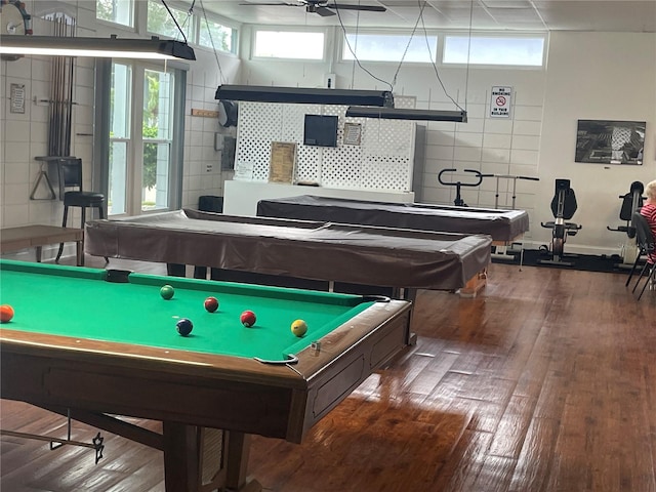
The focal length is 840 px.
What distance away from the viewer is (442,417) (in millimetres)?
4172

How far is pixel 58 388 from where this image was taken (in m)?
2.41

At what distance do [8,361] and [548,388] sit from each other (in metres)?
3.23

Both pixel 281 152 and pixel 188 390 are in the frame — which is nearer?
pixel 188 390

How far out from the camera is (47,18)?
7695 millimetres

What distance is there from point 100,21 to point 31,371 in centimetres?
699

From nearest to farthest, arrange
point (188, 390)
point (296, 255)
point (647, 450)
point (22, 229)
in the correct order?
point (188, 390), point (647, 450), point (296, 255), point (22, 229)

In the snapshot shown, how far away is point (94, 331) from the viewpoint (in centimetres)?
272

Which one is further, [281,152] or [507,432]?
[281,152]

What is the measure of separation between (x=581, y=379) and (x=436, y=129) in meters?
6.59

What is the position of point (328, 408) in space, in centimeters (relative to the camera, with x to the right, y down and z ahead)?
(0, 47, 244)

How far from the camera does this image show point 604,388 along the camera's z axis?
484 centimetres

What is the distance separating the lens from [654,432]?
4105mm

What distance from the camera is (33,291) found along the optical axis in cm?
334

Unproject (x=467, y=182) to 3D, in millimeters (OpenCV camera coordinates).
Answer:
(1855, -836, 11109)

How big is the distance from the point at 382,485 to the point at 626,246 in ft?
25.0

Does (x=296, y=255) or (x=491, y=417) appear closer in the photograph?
(x=491, y=417)

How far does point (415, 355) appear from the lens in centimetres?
544

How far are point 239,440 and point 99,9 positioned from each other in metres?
6.91

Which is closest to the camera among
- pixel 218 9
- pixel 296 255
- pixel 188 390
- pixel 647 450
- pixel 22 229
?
pixel 188 390

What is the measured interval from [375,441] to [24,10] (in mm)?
5151

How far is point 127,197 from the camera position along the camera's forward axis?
9.68 metres

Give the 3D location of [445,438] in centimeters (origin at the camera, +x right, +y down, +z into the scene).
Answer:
(54, 89, 388)
